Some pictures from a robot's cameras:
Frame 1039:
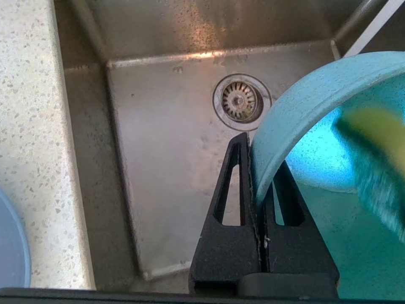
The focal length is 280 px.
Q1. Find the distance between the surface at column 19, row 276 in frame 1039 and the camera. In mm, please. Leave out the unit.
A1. 210

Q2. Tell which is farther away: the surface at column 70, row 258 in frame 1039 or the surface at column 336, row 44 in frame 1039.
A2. surface at column 336, row 44 in frame 1039

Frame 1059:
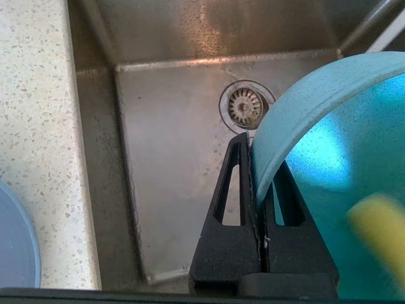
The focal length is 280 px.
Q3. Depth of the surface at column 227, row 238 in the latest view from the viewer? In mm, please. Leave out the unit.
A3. 79

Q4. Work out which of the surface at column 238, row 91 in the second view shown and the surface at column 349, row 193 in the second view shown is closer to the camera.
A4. surface at column 349, row 193 in the second view shown

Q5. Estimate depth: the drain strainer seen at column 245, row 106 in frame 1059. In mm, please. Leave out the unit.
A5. 502

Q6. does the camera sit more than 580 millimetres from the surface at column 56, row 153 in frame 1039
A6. No.

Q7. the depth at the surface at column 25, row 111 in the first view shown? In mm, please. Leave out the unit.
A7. 248

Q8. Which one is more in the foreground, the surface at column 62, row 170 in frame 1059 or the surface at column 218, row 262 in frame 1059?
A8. surface at column 218, row 262 in frame 1059

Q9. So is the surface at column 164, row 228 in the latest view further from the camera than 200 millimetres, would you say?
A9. Yes.

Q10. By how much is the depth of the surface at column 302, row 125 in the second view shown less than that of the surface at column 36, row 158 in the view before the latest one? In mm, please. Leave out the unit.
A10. 159

